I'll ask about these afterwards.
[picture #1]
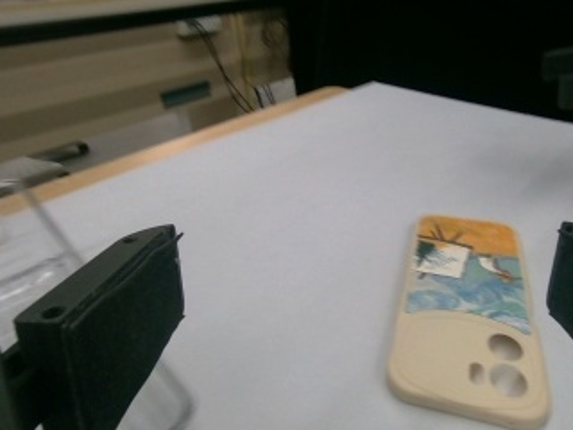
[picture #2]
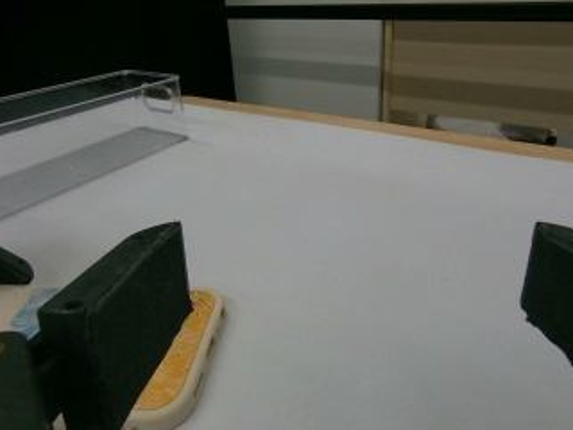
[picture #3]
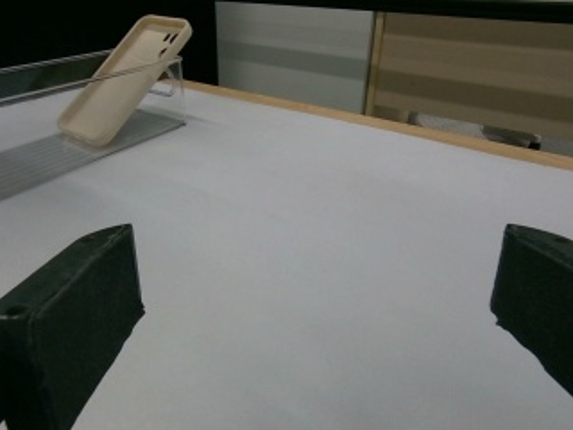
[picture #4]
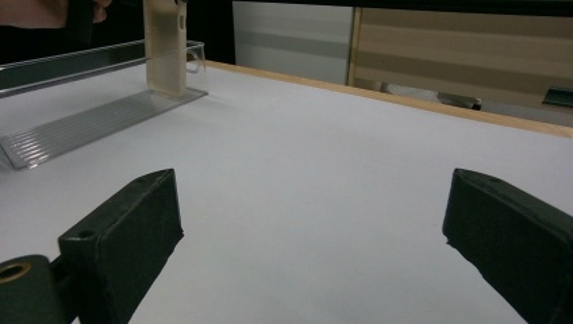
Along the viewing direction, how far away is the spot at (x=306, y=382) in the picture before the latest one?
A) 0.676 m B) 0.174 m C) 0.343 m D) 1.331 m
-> B
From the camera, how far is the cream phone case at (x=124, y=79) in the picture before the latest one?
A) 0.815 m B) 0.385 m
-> B
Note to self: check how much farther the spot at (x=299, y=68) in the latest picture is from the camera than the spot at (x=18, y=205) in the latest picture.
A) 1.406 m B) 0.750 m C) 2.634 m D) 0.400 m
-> A
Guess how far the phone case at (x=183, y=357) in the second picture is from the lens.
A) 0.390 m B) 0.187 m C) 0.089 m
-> B
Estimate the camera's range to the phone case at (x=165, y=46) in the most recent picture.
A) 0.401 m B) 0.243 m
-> A
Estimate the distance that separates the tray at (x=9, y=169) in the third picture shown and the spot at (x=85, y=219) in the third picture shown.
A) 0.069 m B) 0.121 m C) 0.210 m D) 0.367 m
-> B
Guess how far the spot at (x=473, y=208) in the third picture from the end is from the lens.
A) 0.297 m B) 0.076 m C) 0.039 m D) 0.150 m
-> A
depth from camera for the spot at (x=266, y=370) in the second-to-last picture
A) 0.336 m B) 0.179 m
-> B
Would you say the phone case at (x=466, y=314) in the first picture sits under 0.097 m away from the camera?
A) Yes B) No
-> B
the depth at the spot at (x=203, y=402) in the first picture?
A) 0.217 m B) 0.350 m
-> A
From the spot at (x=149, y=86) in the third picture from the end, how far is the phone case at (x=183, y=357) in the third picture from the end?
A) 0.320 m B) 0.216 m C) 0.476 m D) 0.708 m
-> A
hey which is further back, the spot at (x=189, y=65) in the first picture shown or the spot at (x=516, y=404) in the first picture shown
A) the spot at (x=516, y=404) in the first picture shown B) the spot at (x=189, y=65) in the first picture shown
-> B
